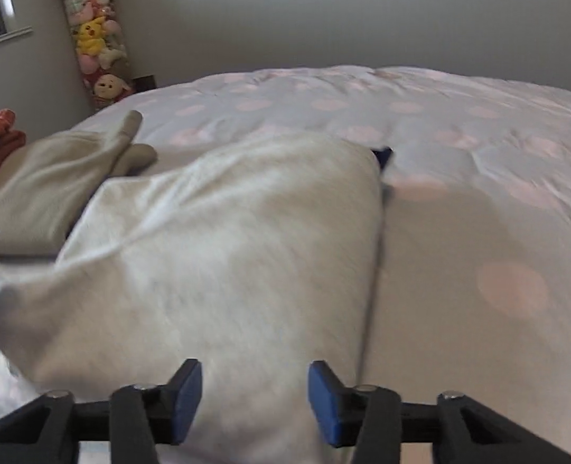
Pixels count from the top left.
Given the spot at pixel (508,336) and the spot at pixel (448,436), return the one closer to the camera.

The spot at pixel (448,436)

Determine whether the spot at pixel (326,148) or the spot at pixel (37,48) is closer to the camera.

The spot at pixel (326,148)

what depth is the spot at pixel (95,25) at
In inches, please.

67.4 inches

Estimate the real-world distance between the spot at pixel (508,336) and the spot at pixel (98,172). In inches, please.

20.0 inches

